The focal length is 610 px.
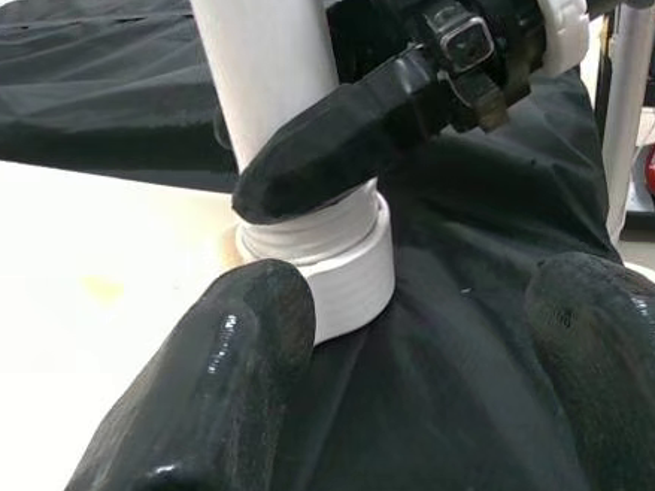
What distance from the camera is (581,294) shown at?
0.260 ft

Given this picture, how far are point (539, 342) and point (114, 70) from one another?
422 millimetres

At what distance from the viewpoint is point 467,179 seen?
262 millimetres

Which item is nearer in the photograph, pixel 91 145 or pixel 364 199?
pixel 364 199

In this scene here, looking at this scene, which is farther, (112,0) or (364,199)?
(112,0)

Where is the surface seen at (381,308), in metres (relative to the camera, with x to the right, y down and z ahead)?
(0.020, 0.023, 0.218)

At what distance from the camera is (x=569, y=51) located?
0.169 m

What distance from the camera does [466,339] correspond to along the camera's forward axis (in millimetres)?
198

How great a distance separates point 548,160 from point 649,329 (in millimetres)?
192

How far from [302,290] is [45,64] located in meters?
0.461

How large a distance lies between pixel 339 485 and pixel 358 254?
2.86 inches

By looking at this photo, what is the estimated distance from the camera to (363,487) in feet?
0.553

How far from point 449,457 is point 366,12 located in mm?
138

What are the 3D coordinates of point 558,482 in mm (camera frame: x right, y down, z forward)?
(61, 63, 155)

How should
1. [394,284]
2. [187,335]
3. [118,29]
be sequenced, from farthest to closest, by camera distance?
1. [118,29]
2. [394,284]
3. [187,335]

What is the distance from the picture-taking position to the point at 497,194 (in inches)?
9.89

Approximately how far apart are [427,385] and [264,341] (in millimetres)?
126

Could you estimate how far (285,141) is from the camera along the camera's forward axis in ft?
0.581

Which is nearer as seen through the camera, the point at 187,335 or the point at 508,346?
the point at 187,335

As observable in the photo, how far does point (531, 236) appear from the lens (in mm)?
233

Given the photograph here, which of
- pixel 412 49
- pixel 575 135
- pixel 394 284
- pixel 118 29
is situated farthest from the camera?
pixel 118 29

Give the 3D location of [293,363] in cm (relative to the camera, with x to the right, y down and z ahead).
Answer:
(-0.5, 1.8, 9.3)

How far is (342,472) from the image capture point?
0.174 m
